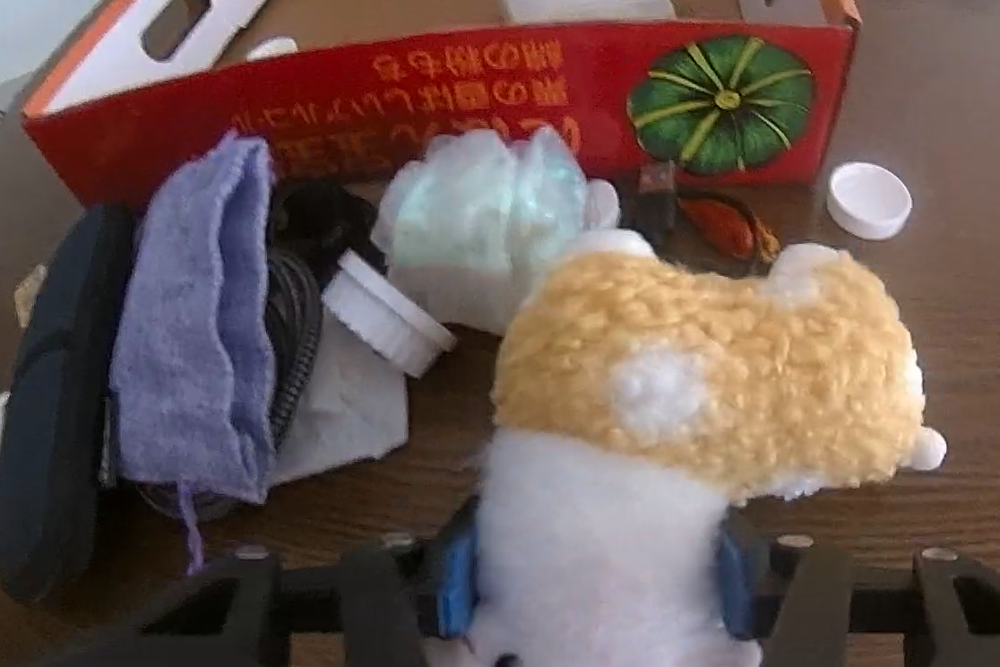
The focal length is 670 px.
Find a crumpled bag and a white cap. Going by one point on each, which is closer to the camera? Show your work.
Crumpled bag: at (487, 217), depth ≈ 16.3 cm
White cap: at (868, 200), depth ≈ 21.6 cm
Depths: 16.3 < 21.6
Answer: crumpled bag
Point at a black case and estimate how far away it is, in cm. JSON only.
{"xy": [54, 406], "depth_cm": 14.6}
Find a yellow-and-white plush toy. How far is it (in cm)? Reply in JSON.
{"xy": [711, 369], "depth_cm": 11.7}
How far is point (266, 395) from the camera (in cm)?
14.8
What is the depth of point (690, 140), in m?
0.211
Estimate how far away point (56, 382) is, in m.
0.150
